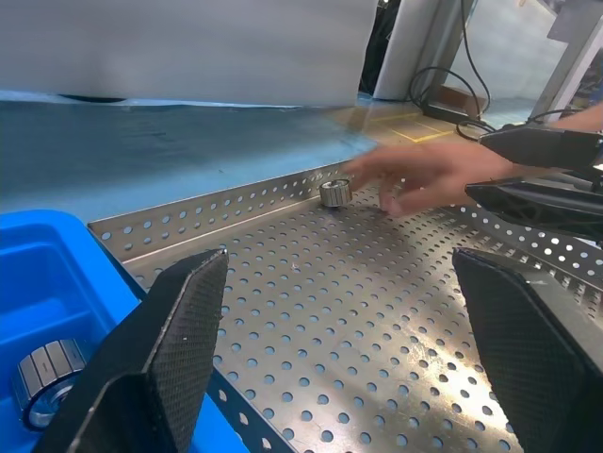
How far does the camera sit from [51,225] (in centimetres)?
19.1

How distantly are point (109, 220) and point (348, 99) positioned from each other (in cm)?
71.2

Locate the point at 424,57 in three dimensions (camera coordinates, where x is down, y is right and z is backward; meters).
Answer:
(-0.465, 0.332, -0.982)

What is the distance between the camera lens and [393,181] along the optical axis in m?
0.406

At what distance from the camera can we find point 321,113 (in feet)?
2.495

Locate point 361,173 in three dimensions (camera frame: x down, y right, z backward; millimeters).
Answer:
(-64, 68, -416)

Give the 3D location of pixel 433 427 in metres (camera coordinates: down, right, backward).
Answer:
(0.112, 0.075, -0.206)

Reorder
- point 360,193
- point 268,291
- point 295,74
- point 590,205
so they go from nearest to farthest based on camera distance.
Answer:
point 590,205 → point 268,291 → point 360,193 → point 295,74

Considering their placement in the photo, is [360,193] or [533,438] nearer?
[533,438]

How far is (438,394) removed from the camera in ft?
0.742

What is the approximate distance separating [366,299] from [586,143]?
177mm

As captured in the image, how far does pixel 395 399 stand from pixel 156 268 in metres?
0.184

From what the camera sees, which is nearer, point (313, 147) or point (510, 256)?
point (510, 256)

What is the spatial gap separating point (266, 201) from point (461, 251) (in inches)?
10.66

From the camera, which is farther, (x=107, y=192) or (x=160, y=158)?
(x=160, y=158)

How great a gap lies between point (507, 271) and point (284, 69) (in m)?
0.693

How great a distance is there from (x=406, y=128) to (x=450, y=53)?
1.364 feet

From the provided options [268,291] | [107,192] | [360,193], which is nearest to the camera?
[268,291]

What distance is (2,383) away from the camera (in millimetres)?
155

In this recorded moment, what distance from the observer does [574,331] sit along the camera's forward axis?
0.063 meters

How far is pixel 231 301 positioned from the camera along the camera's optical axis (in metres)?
0.256

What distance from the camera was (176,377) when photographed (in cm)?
6.8

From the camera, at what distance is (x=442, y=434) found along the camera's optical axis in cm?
20.4
